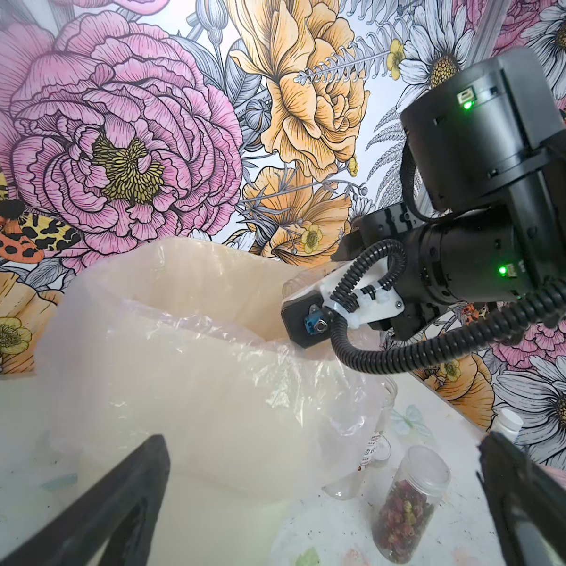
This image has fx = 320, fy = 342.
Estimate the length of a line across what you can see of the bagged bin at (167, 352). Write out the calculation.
Actual span ≈ 24.0 cm
Edges: (108, 259), (283, 509)
Span in the image = √((283 − 108)² + (509 − 259)²) = 305 px
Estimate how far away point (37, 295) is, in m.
0.47
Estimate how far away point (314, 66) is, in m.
0.60
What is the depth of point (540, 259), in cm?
17.2
